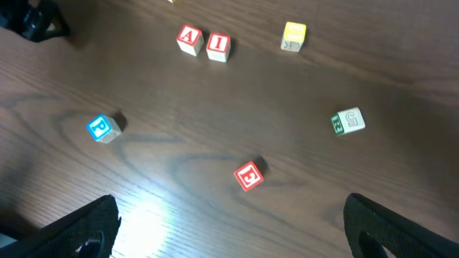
Q: how much do i slide the jaws over and up or down so they're lined up on the white cube @ [219, 44]
I need it in cm.
A: 1.4 centimetres to the left, then 4.1 centimetres up
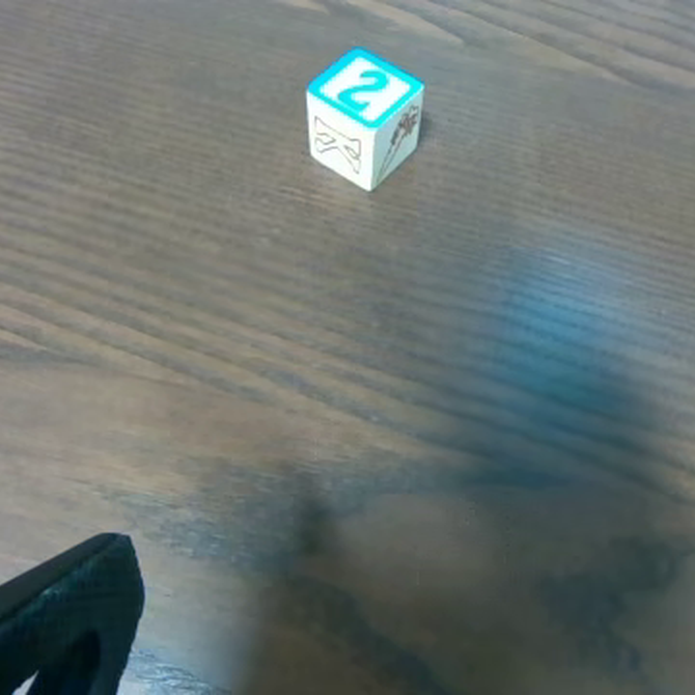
Q: how much do i slide the jaws over and up or down so they're lined up on the white cube @ [363, 97]
I need it in cm.
A: 1.9 centimetres to the left, then 5.6 centimetres up
